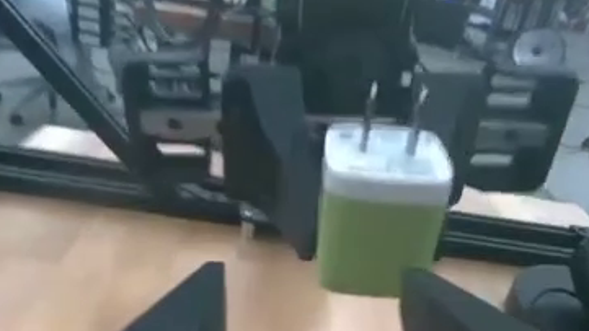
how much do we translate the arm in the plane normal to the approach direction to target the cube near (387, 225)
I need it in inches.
right 0.7 in, up 0.1 in
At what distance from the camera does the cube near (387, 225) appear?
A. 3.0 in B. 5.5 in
B
